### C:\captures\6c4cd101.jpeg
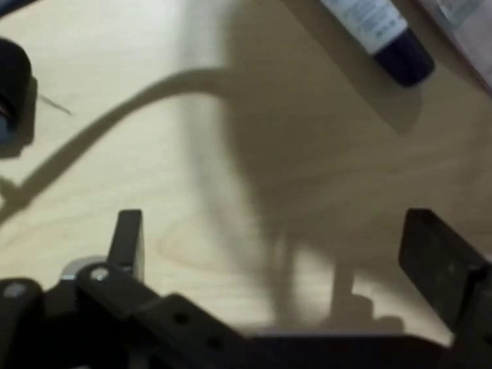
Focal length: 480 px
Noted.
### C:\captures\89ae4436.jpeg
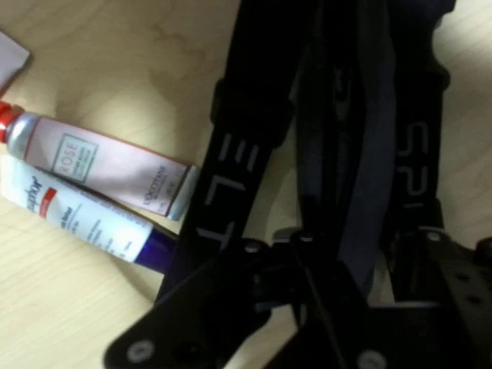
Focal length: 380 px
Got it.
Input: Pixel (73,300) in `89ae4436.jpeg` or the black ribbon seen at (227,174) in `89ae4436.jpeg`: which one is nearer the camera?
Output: The black ribbon seen at (227,174) in `89ae4436.jpeg`
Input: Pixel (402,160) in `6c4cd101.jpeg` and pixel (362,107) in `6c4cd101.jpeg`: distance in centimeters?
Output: 3.0 cm
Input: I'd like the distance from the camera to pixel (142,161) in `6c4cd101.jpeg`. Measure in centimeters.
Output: 21.4 cm
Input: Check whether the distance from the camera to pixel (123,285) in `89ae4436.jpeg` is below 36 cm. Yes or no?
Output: Yes
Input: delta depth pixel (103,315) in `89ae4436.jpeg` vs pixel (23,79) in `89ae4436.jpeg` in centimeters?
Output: 4.4 cm
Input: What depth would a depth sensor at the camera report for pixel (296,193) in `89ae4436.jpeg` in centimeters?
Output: 17.4 cm
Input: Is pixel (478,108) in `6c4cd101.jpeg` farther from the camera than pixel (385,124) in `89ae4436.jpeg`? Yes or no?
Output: Yes
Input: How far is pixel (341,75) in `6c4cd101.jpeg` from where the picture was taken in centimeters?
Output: 22.0 cm
